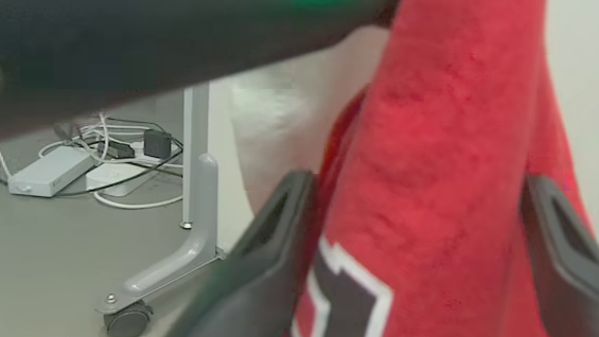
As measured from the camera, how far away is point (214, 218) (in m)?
0.92

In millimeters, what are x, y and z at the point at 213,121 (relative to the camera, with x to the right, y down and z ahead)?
(-128, -73, 855)

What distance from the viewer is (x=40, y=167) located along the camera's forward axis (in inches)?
50.88

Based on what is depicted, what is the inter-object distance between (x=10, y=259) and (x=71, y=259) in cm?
9.6

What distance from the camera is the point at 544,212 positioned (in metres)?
0.09

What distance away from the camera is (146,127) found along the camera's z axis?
152.7 centimetres

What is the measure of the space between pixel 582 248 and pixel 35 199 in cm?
128.2

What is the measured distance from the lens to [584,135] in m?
0.49

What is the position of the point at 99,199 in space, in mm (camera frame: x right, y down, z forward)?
(-416, 66, 1229)

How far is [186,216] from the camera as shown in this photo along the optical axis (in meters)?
1.14

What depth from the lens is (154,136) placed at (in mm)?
1379

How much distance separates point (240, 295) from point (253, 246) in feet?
0.04

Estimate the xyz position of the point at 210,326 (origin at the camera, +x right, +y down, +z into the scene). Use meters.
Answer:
(-0.012, 0.022, 0.075)

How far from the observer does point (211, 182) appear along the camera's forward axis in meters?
0.90

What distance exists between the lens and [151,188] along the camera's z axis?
128.2cm
